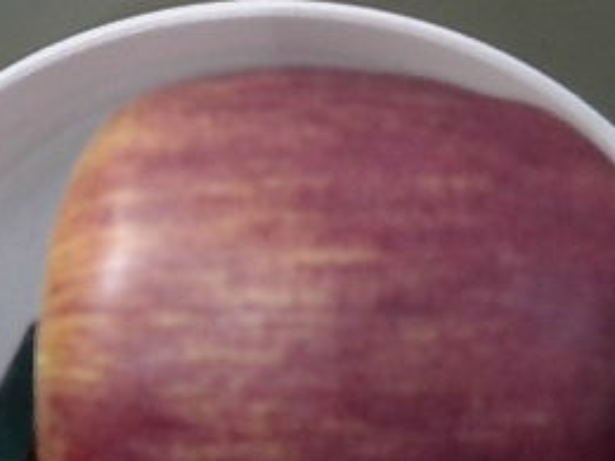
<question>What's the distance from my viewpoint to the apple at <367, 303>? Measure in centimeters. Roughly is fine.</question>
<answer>12 cm</answer>
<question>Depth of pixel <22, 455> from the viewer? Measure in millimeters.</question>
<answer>118 mm</answer>
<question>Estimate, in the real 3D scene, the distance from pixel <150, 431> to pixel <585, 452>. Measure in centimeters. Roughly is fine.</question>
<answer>5 cm</answer>
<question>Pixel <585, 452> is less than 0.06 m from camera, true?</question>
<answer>no</answer>
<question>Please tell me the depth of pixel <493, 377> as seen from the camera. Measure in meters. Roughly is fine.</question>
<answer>0.12 m</answer>
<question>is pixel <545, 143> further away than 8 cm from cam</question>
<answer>yes</answer>
